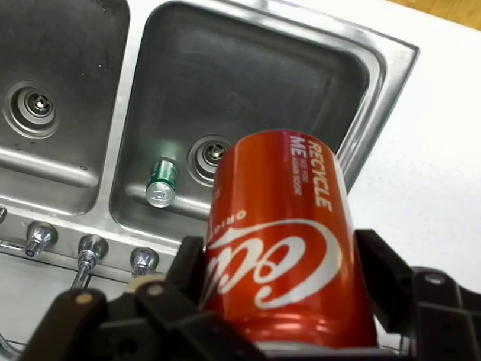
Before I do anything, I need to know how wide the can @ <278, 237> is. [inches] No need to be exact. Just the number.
2

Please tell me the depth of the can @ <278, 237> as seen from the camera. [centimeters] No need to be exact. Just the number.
14

